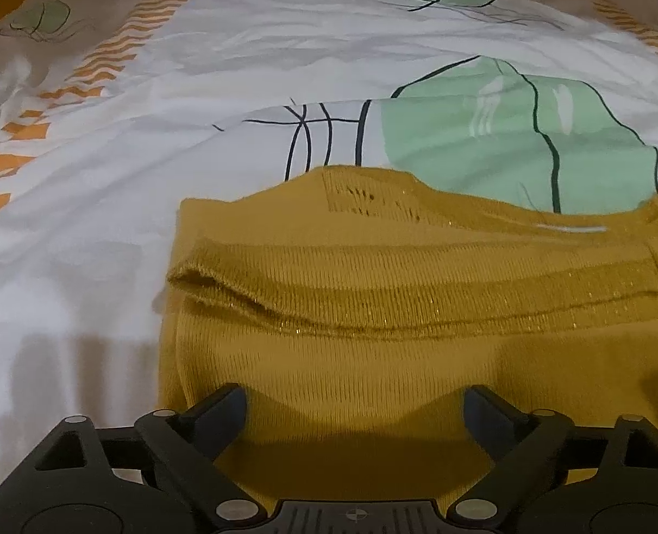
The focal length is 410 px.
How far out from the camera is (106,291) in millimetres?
165

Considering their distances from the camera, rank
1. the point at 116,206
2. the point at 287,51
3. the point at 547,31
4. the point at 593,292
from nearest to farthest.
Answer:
the point at 593,292 < the point at 116,206 < the point at 287,51 < the point at 547,31

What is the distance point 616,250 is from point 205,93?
0.280 metres

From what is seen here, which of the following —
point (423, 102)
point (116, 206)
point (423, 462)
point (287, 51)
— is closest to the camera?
point (423, 462)

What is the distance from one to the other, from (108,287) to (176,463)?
0.121 m

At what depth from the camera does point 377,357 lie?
13.8 cm

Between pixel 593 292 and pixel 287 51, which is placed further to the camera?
pixel 287 51

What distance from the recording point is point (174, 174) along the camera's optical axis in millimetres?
218

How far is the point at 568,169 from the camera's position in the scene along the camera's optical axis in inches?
8.75

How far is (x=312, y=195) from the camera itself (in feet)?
0.669

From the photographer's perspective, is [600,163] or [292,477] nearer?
[292,477]

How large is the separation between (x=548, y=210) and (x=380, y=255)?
11.9 cm

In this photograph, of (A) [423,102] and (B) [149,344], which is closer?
(B) [149,344]

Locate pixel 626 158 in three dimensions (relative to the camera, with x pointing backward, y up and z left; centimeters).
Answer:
(-22.7, 8.4, -21.1)

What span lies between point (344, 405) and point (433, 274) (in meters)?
0.058

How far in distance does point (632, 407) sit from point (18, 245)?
0.316 meters

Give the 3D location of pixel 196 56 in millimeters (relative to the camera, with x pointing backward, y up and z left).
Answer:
(-347, 209, 131)

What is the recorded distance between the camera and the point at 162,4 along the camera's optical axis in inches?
18.40

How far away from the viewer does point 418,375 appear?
5.23 inches

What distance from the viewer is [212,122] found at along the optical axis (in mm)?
252

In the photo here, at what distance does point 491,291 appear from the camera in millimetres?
143

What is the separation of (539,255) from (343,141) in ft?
0.438

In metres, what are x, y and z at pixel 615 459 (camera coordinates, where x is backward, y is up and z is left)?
(-0.061, -0.039, -0.059)
